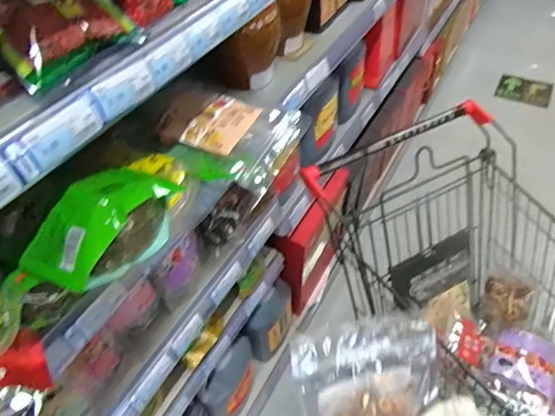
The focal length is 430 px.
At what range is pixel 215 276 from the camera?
0.861m

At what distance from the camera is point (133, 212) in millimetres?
404

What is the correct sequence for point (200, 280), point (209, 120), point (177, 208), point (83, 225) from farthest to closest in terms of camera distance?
point (200, 280) > point (209, 120) > point (177, 208) > point (83, 225)

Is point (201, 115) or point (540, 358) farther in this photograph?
point (540, 358)

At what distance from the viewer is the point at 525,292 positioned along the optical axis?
103.3cm

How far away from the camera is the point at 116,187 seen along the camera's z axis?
0.413 metres

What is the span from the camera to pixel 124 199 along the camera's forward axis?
39.8cm

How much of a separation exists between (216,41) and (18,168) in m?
0.302

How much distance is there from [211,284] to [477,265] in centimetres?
70.3

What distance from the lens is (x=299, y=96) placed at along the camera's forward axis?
876mm

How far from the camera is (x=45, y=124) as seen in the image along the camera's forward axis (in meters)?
0.390

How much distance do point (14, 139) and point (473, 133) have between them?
942 millimetres

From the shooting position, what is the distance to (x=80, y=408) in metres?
0.625

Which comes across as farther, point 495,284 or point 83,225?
point 495,284

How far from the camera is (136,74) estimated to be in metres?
0.460

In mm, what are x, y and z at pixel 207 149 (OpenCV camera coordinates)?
(-101, -85, 614)

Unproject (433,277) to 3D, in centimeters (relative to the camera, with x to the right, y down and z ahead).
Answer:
(37.5, 16.8, 105.0)

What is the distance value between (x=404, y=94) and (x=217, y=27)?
1.451 m

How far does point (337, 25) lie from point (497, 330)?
2.740 feet

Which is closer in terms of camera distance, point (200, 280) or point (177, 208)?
point (177, 208)

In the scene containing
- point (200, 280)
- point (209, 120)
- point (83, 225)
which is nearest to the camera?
point (83, 225)

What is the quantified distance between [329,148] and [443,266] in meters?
0.475

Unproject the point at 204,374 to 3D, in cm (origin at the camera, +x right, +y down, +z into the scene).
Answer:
(-16.2, 37.0, 95.6)
